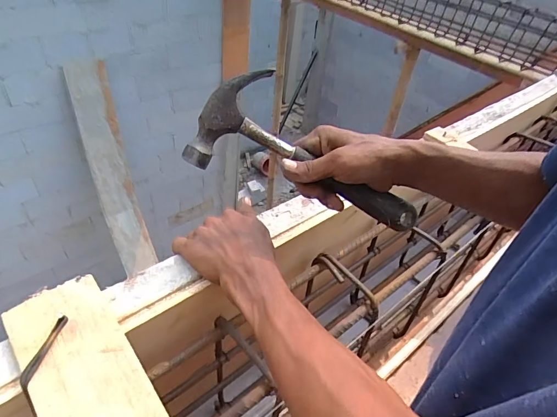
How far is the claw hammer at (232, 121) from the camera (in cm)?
39.6
